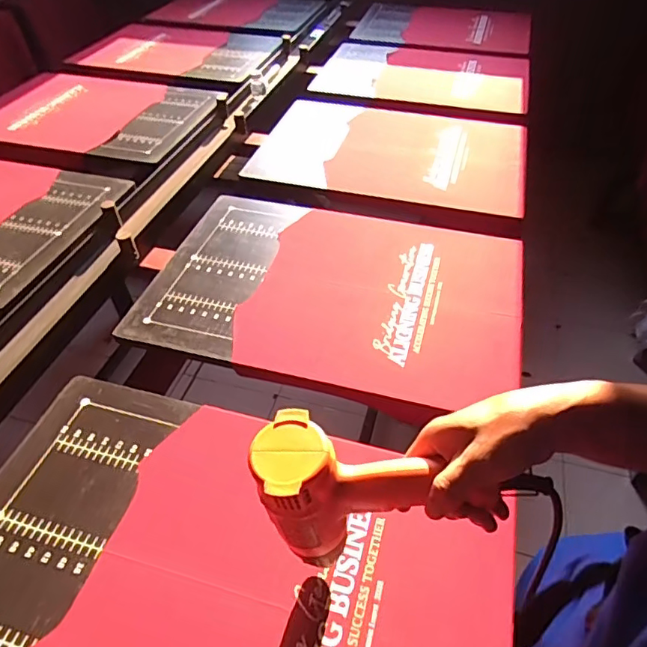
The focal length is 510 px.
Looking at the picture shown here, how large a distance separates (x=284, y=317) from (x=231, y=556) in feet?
1.158

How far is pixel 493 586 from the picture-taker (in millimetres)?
528

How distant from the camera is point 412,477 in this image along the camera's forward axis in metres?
0.388

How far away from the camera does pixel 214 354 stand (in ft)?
2.492

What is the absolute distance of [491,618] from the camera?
510 millimetres

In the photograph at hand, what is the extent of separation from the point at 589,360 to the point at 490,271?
1.421 m

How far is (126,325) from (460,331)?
20.75 inches

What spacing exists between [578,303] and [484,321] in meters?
1.440

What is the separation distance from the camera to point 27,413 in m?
1.821

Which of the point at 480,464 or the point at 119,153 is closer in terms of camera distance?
the point at 480,464

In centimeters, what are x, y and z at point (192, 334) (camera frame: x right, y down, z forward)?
(-20.1, 1.6, 79.0)

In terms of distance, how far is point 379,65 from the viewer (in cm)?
168.9

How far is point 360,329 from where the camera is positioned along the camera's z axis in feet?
2.572

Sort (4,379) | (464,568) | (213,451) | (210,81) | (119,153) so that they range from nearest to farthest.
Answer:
(464,568)
(213,451)
(4,379)
(119,153)
(210,81)

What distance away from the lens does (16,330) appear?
2.731 ft

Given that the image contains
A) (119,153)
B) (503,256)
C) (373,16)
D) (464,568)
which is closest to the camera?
(464,568)

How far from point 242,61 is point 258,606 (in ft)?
5.473

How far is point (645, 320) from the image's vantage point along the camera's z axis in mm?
1901

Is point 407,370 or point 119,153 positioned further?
point 119,153

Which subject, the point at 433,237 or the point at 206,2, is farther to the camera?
the point at 206,2

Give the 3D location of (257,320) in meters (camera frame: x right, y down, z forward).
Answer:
(-0.102, -0.005, 0.791)

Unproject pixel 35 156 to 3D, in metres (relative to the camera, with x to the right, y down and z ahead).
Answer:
(-0.707, -0.410, 1.254)

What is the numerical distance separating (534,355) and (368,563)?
1730mm
